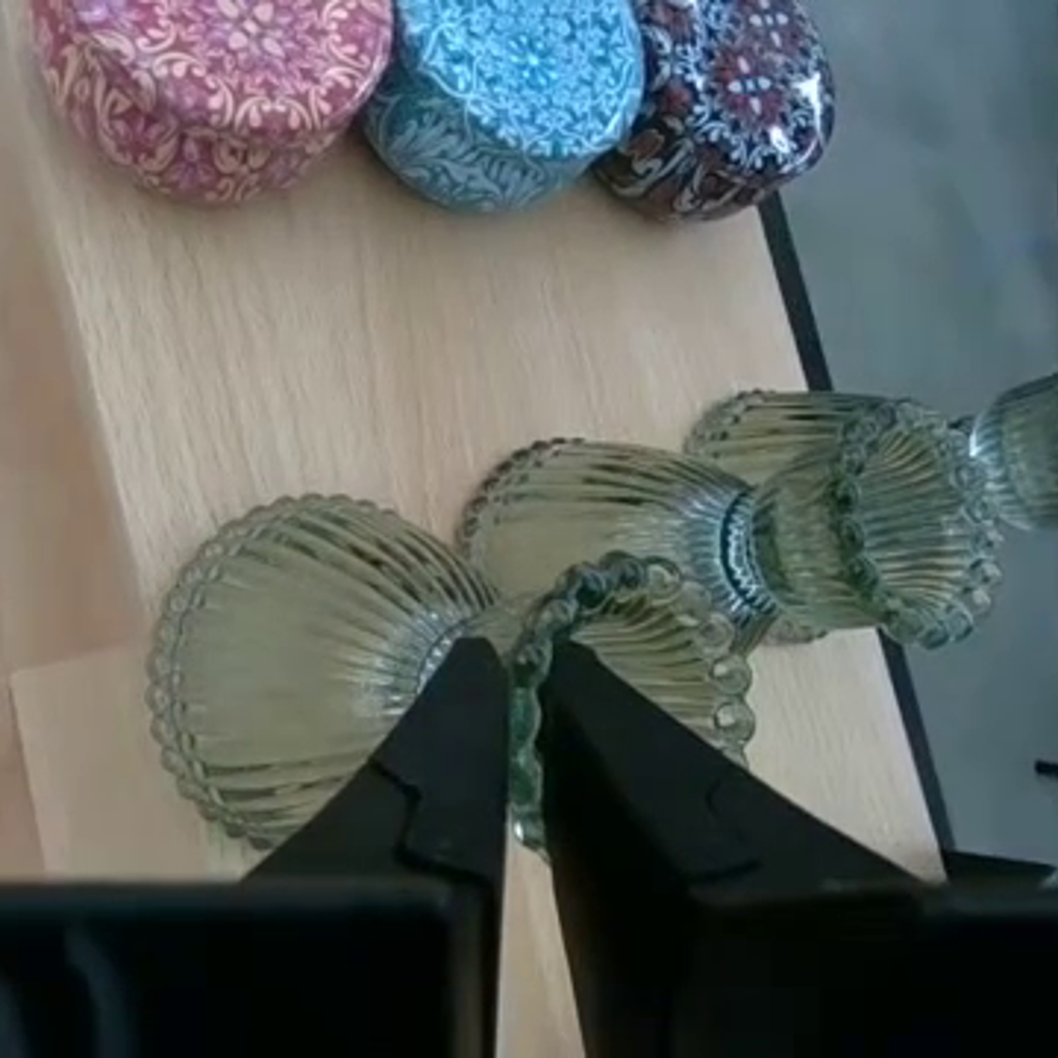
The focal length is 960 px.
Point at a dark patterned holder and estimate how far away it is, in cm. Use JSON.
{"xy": [730, 130], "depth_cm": 21.9}
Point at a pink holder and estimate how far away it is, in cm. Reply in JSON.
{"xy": [216, 89], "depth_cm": 15.8}
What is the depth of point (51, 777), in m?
0.30
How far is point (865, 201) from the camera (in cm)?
192.5
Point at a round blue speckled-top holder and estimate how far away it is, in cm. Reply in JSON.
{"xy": [509, 98], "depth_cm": 18.8}
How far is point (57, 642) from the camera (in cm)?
30.4
